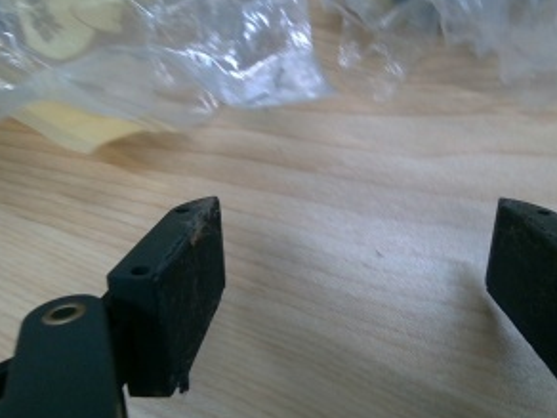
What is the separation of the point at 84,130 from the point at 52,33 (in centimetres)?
5.2

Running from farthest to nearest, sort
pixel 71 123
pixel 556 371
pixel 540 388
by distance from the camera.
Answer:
1. pixel 71 123
2. pixel 540 388
3. pixel 556 371

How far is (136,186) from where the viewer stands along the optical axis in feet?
0.45

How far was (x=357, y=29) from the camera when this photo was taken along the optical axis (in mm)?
156

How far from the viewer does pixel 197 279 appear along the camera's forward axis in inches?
3.21

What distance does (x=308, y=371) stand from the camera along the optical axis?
0.336 ft

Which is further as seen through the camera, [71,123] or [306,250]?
[71,123]

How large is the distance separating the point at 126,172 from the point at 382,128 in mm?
84

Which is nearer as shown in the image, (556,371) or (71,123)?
(556,371)

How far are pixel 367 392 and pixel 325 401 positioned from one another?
10 millimetres

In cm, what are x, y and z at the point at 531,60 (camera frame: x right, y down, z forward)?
(8.8, -5.2, 13.6)

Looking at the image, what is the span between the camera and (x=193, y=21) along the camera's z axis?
0.523 ft

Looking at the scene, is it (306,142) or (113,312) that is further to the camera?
(306,142)

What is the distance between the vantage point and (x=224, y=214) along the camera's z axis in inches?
5.00

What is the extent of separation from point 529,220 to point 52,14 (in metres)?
0.18

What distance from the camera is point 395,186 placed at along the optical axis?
0.12 m

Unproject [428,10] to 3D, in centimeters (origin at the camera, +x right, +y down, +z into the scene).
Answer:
(5.5, -7.3, 14.7)

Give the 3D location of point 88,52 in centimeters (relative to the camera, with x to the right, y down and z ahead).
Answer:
(-6.7, -5.6, 15.6)

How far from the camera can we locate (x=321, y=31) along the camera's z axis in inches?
6.23

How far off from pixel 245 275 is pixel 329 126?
56 mm

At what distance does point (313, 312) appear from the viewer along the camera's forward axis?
109 mm

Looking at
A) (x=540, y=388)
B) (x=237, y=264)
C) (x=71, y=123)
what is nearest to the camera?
(x=540, y=388)

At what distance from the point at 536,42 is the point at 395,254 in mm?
97
